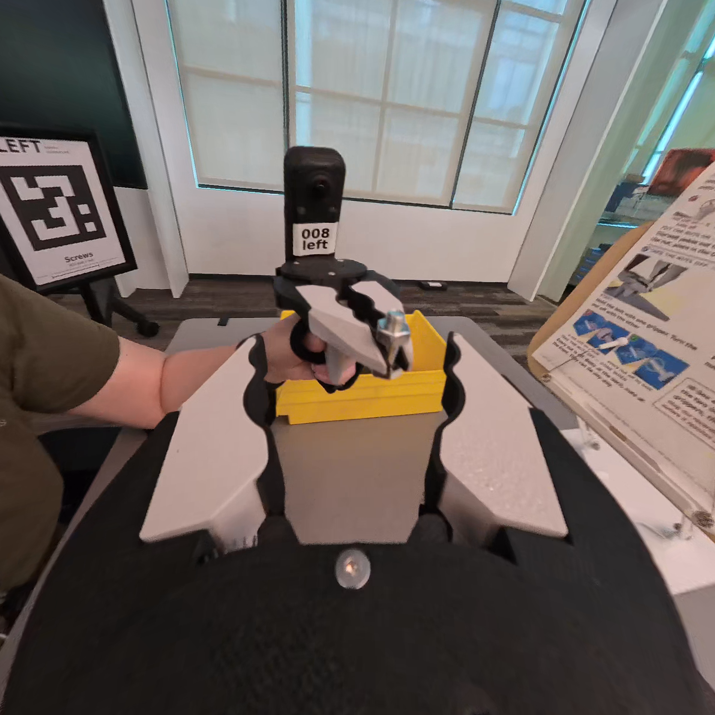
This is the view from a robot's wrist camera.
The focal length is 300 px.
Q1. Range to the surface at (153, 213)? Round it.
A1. 208 centimetres

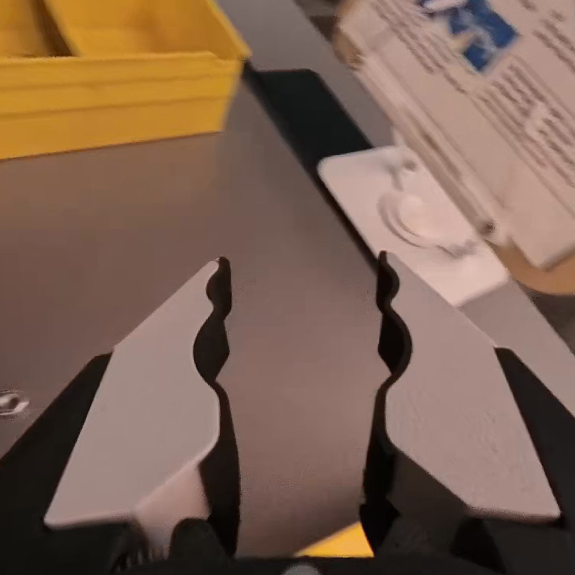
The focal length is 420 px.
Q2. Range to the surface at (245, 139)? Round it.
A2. 50 centimetres

